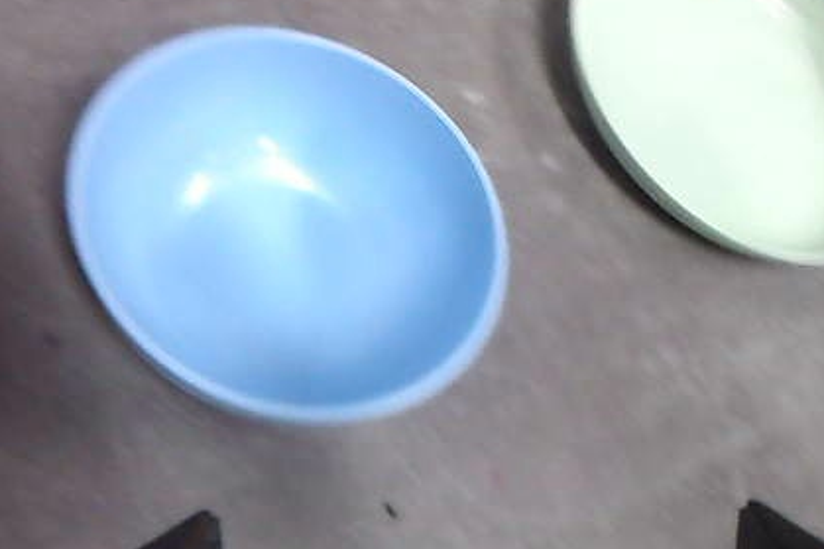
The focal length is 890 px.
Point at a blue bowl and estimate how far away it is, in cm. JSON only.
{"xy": [286, 223], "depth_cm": 32.8}
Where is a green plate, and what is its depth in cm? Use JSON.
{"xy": [736, 89], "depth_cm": 47.3}
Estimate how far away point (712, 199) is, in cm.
43.2
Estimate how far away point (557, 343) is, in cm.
36.9
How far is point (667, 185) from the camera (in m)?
0.40
